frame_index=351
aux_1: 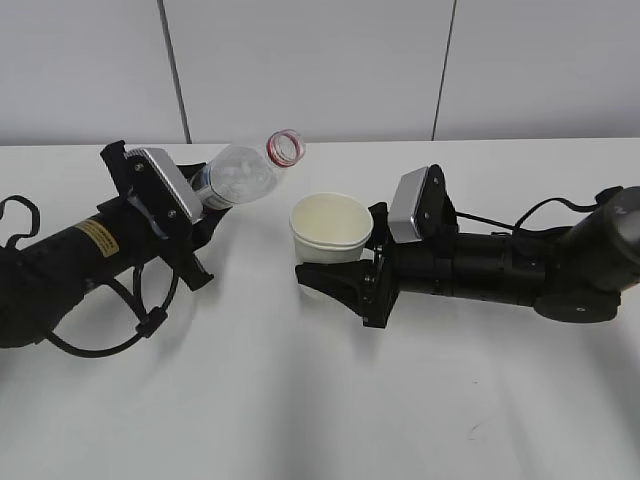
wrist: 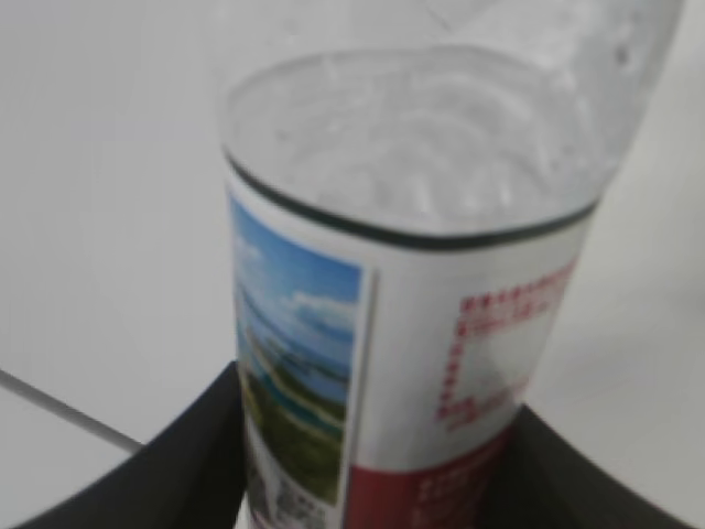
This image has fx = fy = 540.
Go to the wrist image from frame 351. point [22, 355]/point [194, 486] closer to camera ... Point [194, 486].
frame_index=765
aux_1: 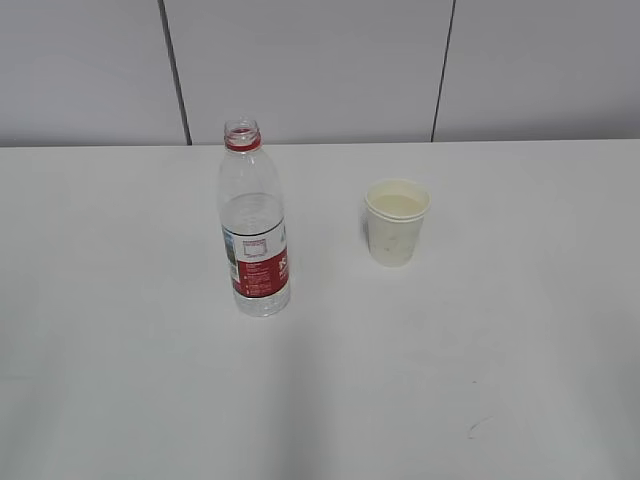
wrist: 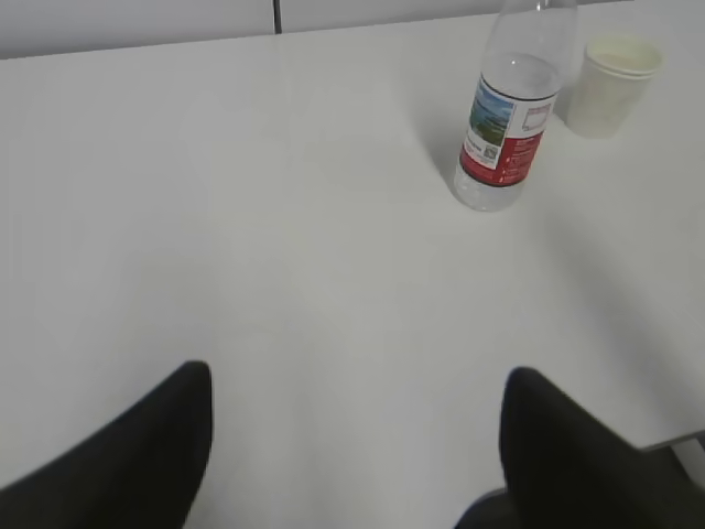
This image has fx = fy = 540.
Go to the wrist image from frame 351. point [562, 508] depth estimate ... 3 inches.
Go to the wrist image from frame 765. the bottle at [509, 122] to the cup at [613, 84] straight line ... 7 inches.
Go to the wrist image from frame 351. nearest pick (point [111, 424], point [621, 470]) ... Point [621, 470].
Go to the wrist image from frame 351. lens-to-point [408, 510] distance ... 3 inches.
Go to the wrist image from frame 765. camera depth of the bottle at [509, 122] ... 16 inches.
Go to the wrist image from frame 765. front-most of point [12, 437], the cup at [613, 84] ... Point [12, 437].
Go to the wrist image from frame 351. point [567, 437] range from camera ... 7 inches.
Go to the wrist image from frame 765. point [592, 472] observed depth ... 3 inches.
